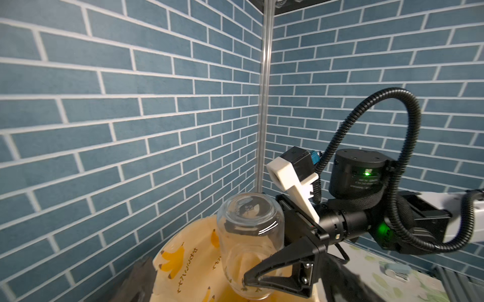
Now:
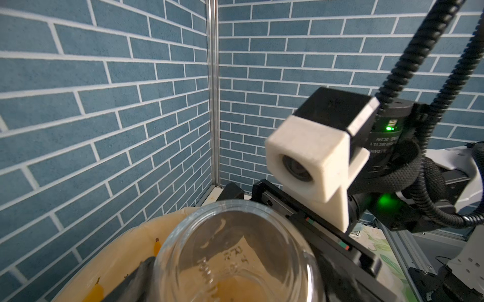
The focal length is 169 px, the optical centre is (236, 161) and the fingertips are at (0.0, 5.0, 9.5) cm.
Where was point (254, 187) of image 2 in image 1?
[276, 197]
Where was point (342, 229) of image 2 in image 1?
[315, 220]
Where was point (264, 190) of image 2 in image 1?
[281, 199]
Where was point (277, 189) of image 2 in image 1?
[287, 198]
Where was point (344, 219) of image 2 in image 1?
[311, 211]
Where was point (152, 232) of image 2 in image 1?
[210, 222]
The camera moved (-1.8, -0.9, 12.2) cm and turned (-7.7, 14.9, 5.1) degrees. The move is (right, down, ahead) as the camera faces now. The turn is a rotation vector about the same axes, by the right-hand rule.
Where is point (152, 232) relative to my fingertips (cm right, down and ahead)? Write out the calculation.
Match in image 1: (210, 222)
Lens distortion: small
Corrected for the turn = (210, 222) rotated by (7.7, -14.9, -5.1) degrees = (169, 205)
Shift in y = 205 - 232 = -27 px
Pixels from centre = 205 - 161 = 44 px
Depth = (focal length · move down - pixels from centre · move ahead) / shift = (169 · (-0.9) - 44 · 12.2) / (-27) = (-152.1 - 536.8) / (-27) = -688.9 / (-27) = 25.5 cm
Right of the camera ≈ -12.7 cm
Down from the camera ≈ 10.0 cm
Offset = (right, down, depth) - fingertips = (-12.7, 10.0, 25.5) - (0.0, 5.0, 9.5) = (-12.7, 5.0, 16.0) cm
Would the fingertips close on that exact spot? no
